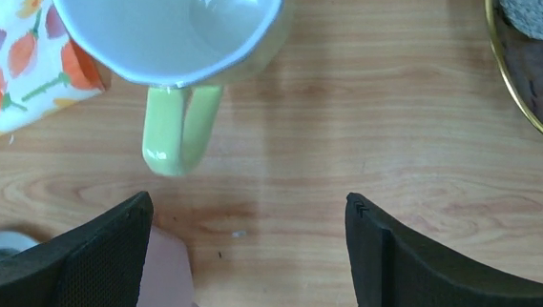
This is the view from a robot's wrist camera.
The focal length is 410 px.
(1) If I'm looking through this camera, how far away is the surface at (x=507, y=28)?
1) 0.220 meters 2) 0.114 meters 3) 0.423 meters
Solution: 1) 0.220 meters
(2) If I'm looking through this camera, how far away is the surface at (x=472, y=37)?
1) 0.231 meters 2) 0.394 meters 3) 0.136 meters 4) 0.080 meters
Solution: 1) 0.231 meters
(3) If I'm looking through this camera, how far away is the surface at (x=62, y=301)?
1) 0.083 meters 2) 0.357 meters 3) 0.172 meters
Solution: 1) 0.083 meters
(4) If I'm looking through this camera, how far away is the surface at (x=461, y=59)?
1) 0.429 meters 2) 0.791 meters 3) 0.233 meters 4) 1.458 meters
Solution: 3) 0.233 meters
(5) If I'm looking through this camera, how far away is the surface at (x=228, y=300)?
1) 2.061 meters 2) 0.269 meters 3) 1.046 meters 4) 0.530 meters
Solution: 2) 0.269 meters
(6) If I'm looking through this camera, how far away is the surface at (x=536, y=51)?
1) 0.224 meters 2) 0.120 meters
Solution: 1) 0.224 meters
